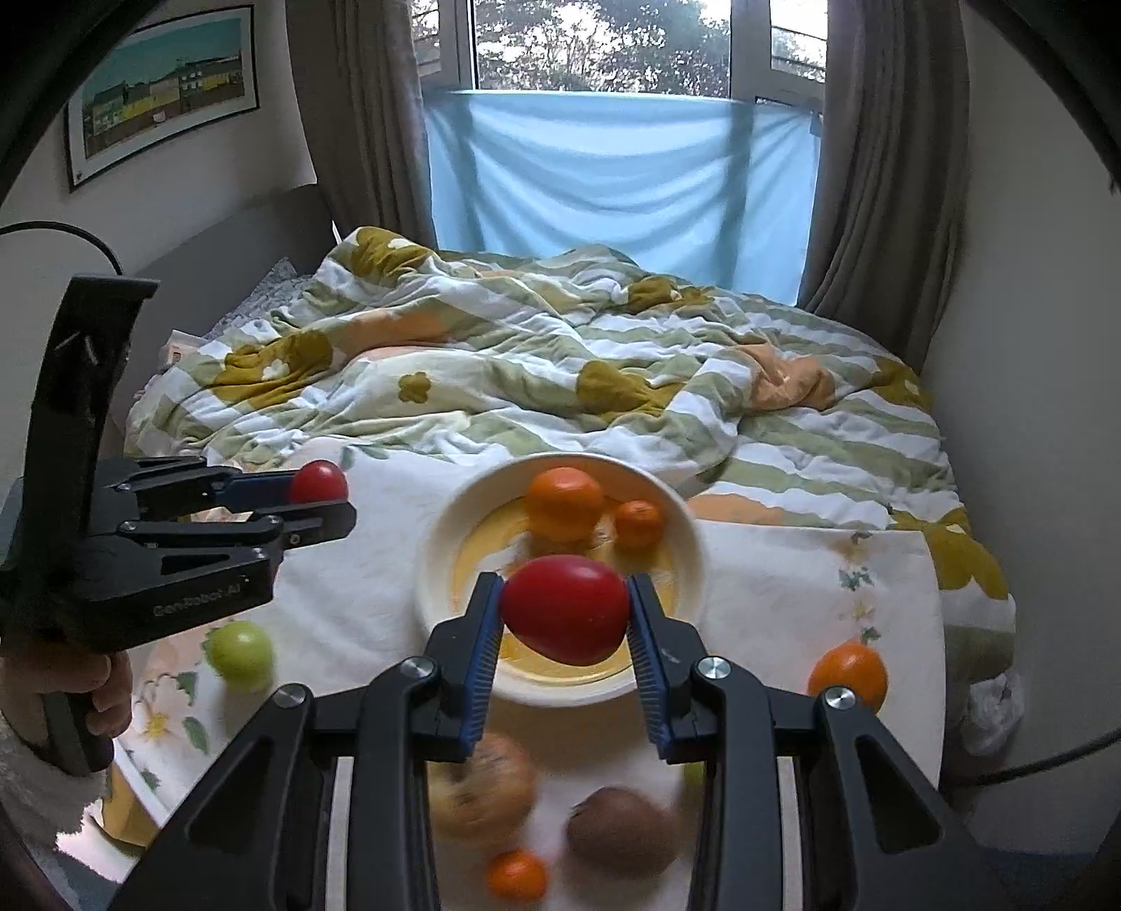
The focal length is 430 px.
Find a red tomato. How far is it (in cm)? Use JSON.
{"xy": [566, 605], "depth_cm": 9.9}
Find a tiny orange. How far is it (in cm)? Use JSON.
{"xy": [854, 666], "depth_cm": 20.2}
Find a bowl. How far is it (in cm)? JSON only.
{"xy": [499, 485], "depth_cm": 34.2}
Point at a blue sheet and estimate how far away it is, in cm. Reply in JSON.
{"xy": [702, 188], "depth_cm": 108.2}
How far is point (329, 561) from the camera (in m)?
0.321
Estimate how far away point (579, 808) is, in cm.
18.2
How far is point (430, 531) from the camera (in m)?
0.299
